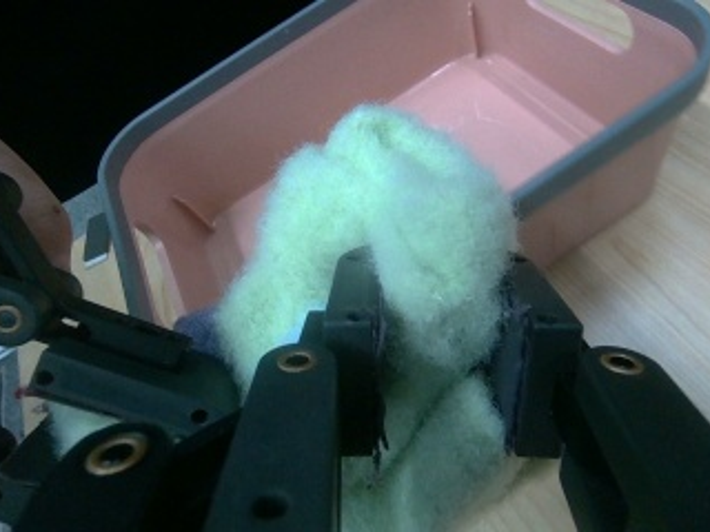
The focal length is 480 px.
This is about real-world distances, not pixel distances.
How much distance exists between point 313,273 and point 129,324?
39 millimetres

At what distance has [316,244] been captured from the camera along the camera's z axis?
9.0 centimetres

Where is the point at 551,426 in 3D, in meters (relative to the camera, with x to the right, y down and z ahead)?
(0.032, 0.026, 0.076)

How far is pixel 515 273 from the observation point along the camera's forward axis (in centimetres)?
8.8

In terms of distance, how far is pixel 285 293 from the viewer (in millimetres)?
92

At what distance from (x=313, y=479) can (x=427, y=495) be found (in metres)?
0.04

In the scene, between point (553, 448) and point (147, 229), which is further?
point (147, 229)

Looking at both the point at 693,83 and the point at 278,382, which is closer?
the point at 278,382

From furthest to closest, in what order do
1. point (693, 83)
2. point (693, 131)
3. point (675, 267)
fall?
point (693, 131), point (675, 267), point (693, 83)

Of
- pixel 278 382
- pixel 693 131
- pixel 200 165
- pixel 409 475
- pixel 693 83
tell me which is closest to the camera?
pixel 278 382

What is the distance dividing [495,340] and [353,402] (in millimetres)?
28

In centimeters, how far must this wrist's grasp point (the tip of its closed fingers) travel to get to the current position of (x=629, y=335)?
15.6

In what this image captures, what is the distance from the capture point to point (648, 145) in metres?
0.20

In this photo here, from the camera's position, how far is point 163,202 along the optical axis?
1.007 ft

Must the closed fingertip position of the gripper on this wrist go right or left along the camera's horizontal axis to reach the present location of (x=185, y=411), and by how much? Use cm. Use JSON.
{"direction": "left", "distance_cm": 4.3}

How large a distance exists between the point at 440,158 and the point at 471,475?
5.6cm

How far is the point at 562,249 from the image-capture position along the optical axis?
0.24 meters

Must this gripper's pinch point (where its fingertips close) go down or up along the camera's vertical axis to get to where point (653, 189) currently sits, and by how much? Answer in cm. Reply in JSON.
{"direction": "up", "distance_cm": 4.6}

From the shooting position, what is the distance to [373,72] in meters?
0.32

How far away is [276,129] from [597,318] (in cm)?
22.6

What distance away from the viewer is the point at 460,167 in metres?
0.09

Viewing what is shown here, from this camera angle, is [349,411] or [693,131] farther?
[693,131]

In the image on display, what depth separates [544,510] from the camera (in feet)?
0.64

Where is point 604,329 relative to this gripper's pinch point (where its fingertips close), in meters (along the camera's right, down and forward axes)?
(0.103, 0.024, 0.111)

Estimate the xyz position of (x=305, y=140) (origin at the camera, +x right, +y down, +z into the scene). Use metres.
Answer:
(-0.034, -0.087, 0.336)

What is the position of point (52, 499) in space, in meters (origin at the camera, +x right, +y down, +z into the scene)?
(-0.030, 0.023, 0.049)
